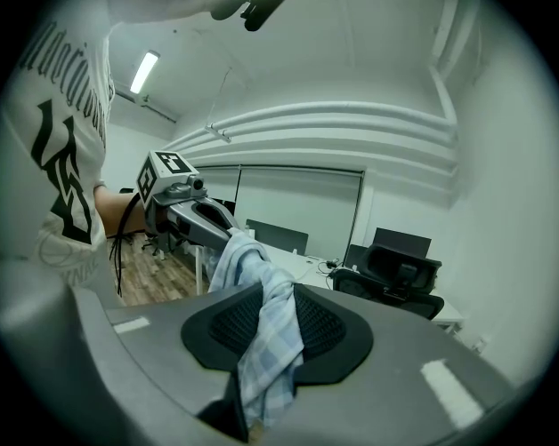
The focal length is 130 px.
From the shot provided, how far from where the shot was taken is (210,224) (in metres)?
0.163

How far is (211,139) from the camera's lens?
61.58 inches

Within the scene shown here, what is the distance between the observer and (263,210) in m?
1.836

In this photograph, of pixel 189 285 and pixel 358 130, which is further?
pixel 189 285

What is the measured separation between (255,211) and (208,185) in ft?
4.009

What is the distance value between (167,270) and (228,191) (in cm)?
157.8

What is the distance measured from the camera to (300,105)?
2.654ft

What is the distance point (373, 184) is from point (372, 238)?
1.713 ft

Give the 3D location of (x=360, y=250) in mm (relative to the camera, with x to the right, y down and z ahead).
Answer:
(741, 261, 1119)

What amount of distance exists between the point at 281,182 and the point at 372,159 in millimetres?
1080

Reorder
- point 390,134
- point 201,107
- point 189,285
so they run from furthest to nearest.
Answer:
point 201,107
point 189,285
point 390,134

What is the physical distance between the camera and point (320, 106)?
752 mm

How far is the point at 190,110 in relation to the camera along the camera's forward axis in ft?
7.334

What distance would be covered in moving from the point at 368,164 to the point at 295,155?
79.1 centimetres

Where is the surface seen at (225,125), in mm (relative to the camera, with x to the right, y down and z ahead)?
(-573, -1029, 1182)

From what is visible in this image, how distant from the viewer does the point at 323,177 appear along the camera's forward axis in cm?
147.2

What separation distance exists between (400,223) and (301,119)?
1.318 meters

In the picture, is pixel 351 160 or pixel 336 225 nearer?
pixel 351 160

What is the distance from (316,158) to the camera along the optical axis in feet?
4.347

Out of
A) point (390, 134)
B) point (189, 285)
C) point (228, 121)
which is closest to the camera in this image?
point (390, 134)

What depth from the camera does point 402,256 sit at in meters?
0.340

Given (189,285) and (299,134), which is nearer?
(299,134)

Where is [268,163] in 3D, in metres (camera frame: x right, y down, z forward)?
(-0.152, -0.800, 1.724)
